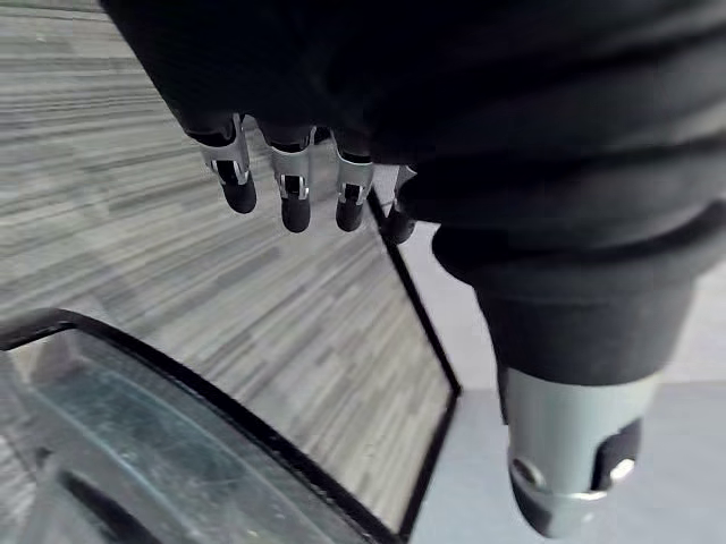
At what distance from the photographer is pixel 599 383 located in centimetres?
8.2

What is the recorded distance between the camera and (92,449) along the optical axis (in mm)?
166

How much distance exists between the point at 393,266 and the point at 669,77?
116.6cm

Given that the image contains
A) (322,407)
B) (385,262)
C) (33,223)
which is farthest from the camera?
(385,262)

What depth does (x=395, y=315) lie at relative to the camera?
1148mm

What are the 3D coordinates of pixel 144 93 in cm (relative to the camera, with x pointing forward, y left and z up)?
(67.4, 45.0, 37.5)

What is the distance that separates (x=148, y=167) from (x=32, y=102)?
0.177 metres

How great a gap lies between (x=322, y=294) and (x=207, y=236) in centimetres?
32.0

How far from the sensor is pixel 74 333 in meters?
0.169

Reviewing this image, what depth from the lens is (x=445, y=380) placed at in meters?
1.304

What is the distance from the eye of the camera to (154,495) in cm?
14.9

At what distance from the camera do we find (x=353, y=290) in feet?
3.321

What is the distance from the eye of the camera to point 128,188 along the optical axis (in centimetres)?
61.2

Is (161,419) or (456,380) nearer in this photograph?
(161,419)

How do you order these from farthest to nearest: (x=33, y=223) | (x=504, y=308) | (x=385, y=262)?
1. (x=385, y=262)
2. (x=33, y=223)
3. (x=504, y=308)

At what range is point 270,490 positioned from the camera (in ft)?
0.445

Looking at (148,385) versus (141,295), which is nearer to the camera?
(148,385)

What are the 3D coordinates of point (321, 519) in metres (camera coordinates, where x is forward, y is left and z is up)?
(0.131, 0.020, -0.090)

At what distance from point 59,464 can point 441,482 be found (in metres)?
1.173

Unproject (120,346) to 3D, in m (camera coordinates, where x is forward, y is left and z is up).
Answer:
(0.165, 0.121, -0.030)

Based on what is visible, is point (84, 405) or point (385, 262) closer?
point (84, 405)

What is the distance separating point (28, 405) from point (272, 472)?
0.147m

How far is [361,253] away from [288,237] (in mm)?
278
